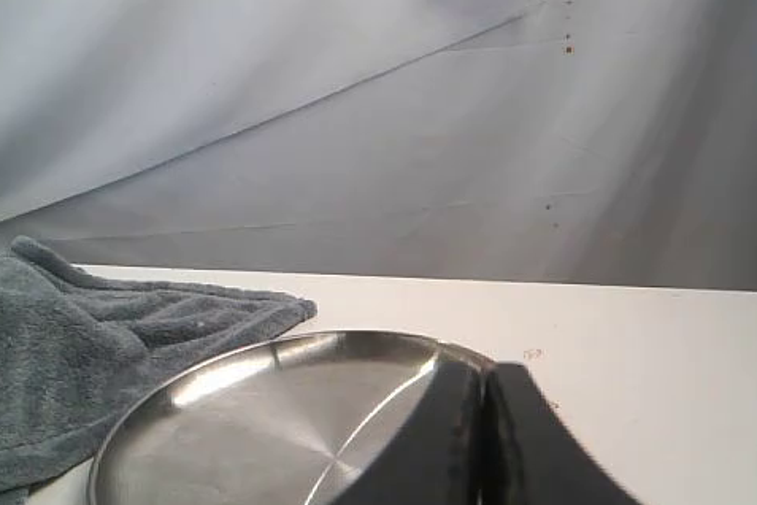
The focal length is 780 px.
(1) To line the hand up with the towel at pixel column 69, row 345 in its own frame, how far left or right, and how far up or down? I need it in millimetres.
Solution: Move 243 mm to the left and 152 mm down.
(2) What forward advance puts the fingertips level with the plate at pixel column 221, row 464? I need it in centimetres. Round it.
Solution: About 29 cm, forward only.
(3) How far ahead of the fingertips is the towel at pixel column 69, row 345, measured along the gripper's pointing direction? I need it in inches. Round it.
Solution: That'd be 13 in.
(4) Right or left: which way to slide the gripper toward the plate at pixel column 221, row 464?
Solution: Left, judging by the image.
